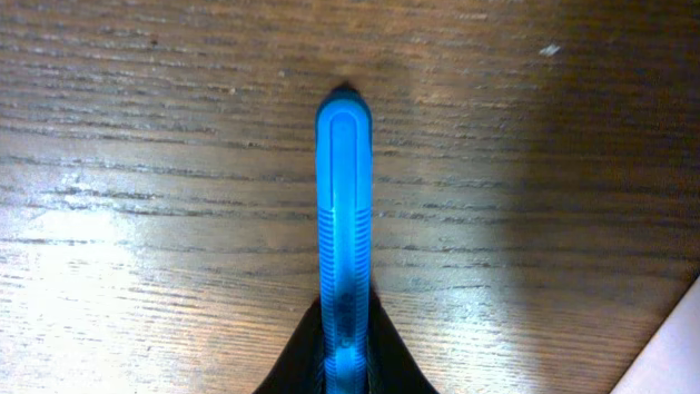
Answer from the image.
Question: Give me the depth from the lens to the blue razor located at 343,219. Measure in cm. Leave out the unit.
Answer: 7.1

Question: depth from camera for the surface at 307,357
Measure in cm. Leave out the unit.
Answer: 6.7

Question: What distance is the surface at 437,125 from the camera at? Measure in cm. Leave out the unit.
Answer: 7.2

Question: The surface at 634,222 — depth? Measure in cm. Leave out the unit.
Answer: 8.2

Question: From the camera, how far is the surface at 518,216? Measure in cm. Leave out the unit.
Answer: 8.2

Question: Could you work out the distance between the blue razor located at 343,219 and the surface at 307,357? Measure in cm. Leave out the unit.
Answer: 2.7

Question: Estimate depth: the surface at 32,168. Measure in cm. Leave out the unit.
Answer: 7.7

